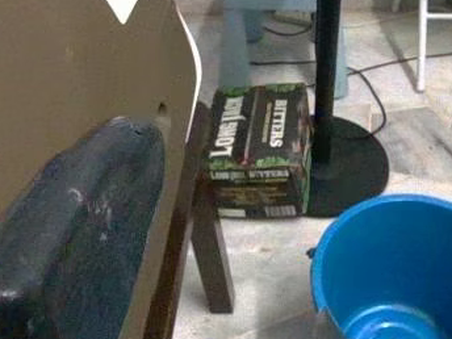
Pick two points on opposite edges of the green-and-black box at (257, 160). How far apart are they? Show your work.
Physical size ≈ 25.0 cm
Edge pixels: (257, 87), (257, 217)
Size in the image = 217 - 87 = 130 px
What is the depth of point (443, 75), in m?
1.348
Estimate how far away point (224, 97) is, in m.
1.045
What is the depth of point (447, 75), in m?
1.348
